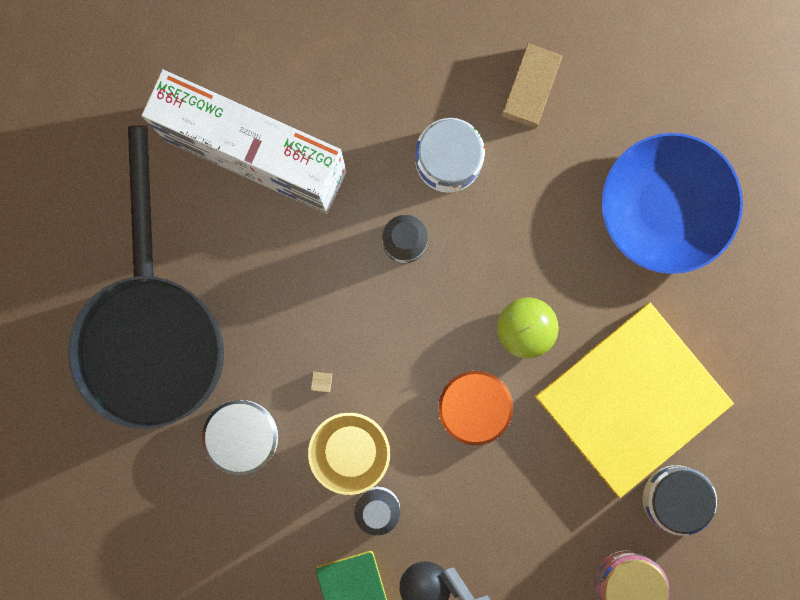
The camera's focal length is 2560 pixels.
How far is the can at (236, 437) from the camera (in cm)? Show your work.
True span: about 8.5 cm
Opposite edges: (202, 437), (277, 437)
Apparent span = 277 - 202 = 75 px
Depth = focal length * true span / apparent span = 2560 * 8.5 / 75 = 290.1 cm
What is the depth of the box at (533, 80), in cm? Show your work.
True span: about 8.9 cm
Opposite edges: (519, 122), (545, 49)
Apparent span = sqrt((545 - 519)^2 + (122 - 49)^2) = 77 px
Depth = focal length * true span / apparent span = 2560 * 8.9 / 77 = 295.9 cm
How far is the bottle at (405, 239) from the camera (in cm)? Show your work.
True span: about 5.4 cm
Opposite edges: (405, 215), (405, 263)
Apparent span = 263 - 215 = 48 px
Depth = focal length * true span / apparent span = 2560 * 5.4 / 48 = 288.0 cm
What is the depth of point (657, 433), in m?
2.900
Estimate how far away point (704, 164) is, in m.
2.924
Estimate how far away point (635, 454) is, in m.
2.899
